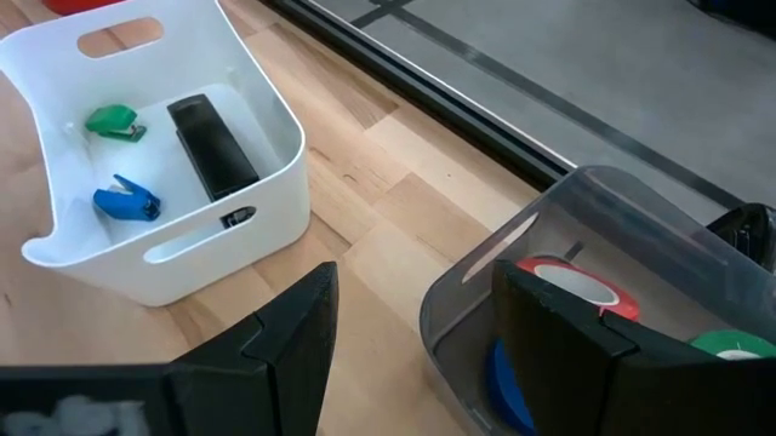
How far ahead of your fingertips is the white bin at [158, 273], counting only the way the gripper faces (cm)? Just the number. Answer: 8.5
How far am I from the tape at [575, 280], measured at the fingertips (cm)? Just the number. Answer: 13.6
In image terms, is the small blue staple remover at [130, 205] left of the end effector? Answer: yes
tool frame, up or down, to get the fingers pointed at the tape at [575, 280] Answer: down
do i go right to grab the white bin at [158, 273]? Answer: no
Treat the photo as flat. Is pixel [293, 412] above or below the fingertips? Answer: below
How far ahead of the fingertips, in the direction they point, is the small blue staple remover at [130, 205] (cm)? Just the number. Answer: 14.7
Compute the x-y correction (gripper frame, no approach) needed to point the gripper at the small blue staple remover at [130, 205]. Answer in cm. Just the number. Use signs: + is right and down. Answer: (-17.8, 2.7)
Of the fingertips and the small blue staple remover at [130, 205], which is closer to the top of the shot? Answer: the small blue staple remover at [130, 205]
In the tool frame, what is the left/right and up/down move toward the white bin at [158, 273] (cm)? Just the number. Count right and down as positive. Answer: (-12.9, 4.3)
